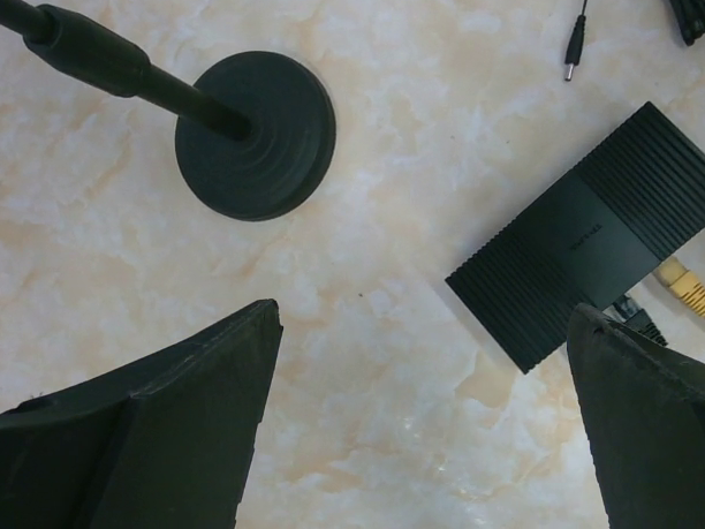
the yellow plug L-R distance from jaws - Right 12.9 centimetres
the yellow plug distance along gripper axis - 7.1 centimetres
